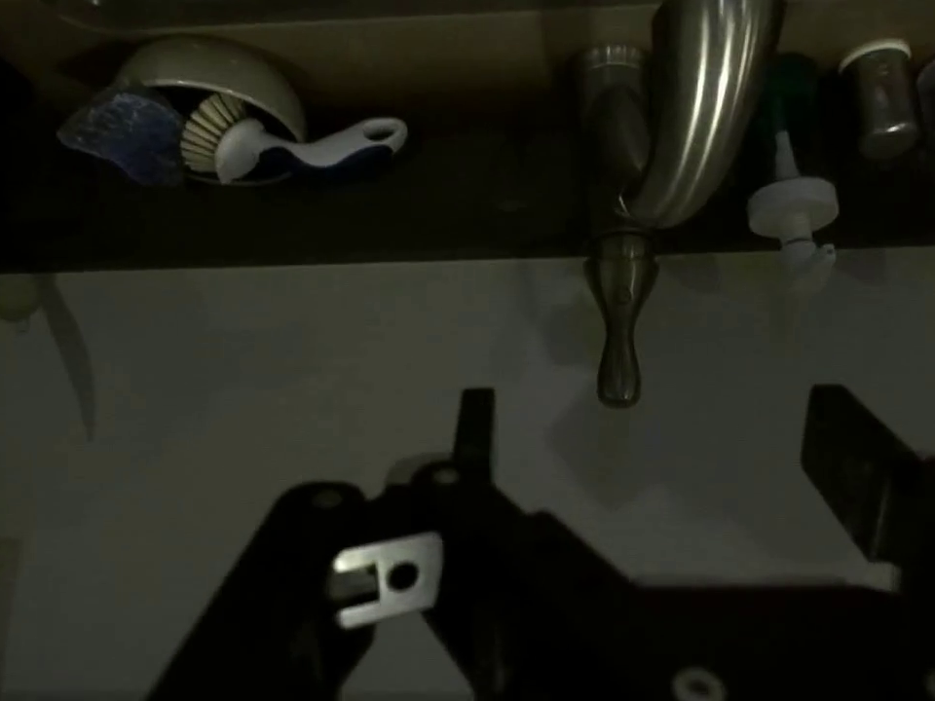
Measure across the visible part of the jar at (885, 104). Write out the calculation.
Physical size: about 8.4 cm
Edge pixels: (869, 42), (898, 155)
Size in the image = sqrt((898 - 869)^2 + (155 - 42)^2) = 117 px
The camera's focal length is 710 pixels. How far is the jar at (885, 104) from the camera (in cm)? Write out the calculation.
Depth = focal length * physical size / size in the image = 710 * 8.4 / 117 = 51.0 cm
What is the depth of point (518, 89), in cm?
54.5
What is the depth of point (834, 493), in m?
0.15
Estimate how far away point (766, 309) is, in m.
0.57
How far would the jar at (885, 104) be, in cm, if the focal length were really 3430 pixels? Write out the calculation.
Depth = focal length * physical size / size in the image = 3430 * 8.4 / 117 = 246.3 cm
